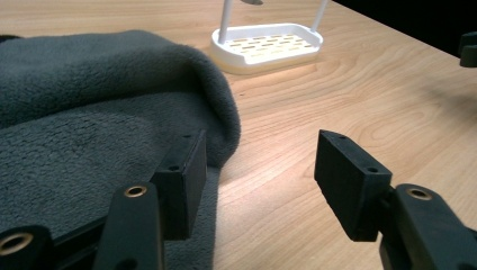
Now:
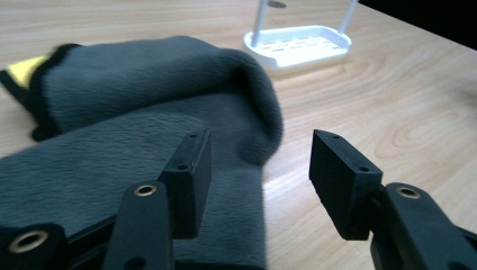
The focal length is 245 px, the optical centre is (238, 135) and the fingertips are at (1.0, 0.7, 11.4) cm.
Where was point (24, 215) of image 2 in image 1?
out of view
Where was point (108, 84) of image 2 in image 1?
[34, 81]
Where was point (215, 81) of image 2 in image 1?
[161, 79]
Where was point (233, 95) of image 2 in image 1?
[185, 93]
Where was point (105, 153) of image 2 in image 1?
[25, 158]
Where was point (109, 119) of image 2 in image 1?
[33, 120]
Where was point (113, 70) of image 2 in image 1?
[45, 65]
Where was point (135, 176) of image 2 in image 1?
[61, 182]
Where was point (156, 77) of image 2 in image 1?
[92, 73]
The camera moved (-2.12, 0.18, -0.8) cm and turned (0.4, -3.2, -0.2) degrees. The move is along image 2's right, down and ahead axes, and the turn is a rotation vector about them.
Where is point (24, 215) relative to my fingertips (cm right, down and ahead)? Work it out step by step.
Match in image 1: out of view, so can't triangulate
Depth by eye ≈ 10.1 cm
Right of the camera = (x - centre x) · depth / focal length = (24 - 238) · 10.1 / 245 = -8.8 cm
Down from the camera = (y - centre y) · depth / focal length = (215 - 135) · 10.1 / 245 = 3.3 cm
Offset = (right, down, depth) - fingertips = (-8.8, 3.3, 10.1) - (1.0, 0.7, 11.4) = (-9.8, 2.6, -1.3) cm
Would the fingertips close on that exact spot? no
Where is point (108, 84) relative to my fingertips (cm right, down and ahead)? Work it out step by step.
Match in image 1: (34, 81)
Lens distortion: small
Corrected for the turn = (34, 81) rotated by (-0.4, 3.2, 0.2) degrees = (57, 84)
Shift in x = 57 - 108 = -51 px
Pixels from centre = 57 - 238 = -181 px
Depth = (focal length · move right - pixels from centre · move ahead) / shift = (245 · (-2.12) - (-181) · (-0.8)) / (-51) = (-519.4 - 144.8) / (-51) = -664.2 / (-51) = 13.0 cm
Right of the camera = (x - centre x) · depth / focal length = (108 - 238) · 13.0 / 245 = -6.9 cm
Down from the camera = (y - centre y) · depth / focal length = (84 - 135) · 13.0 / 245 = -2.7 cm
Offset = (right, down, depth) - fingertips = (-6.9, -2.7, 13.0) - (1.0, 0.7, 11.4) = (-7.9, -3.4, 1.6) cm
Would the fingertips close on that exact spot? no
